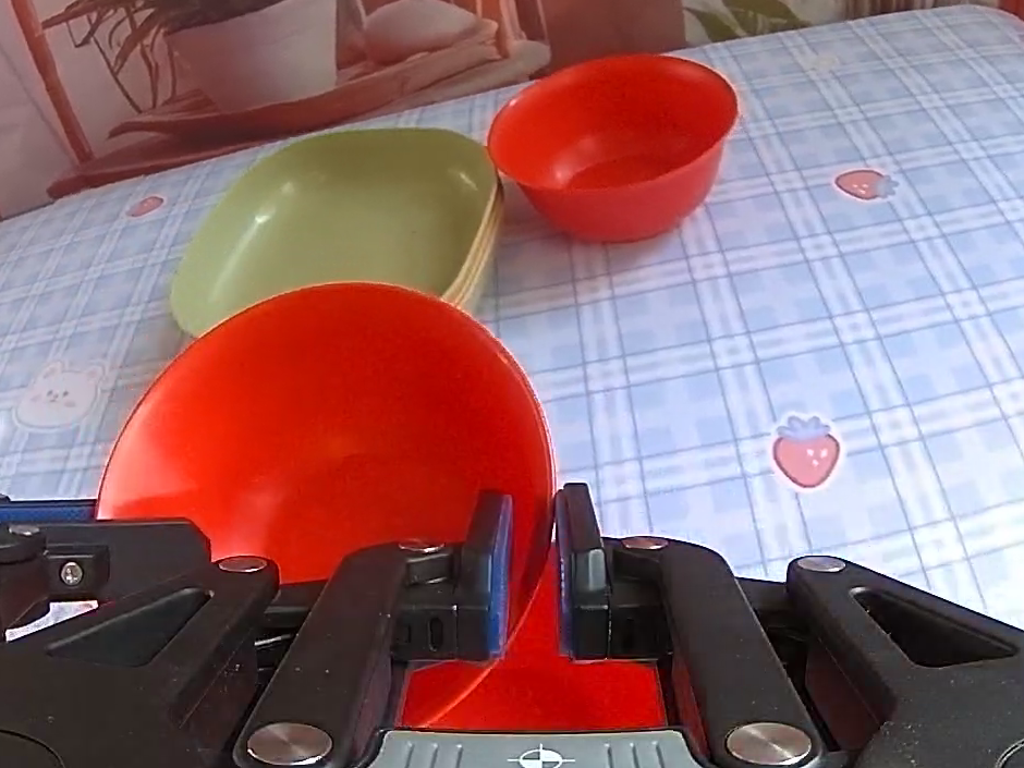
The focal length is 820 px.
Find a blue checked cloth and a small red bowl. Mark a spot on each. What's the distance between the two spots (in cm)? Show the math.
Blue checked cloth: at (964, 332), depth ~ 30.5 cm
Small red bowl: at (613, 145), depth ~ 42.4 cm
Difference in the image plane ~ 16.7 cm
Depth difference = 42.4 - 30.5 = 11.9 cm
Distance = sqrt(difference in the image plane**2 + depth difference**2) = sqrt(16.7**2 + 11.9**2) = 20.5 cm
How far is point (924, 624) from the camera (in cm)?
7.4
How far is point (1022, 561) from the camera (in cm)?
23.3
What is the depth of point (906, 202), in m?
0.366
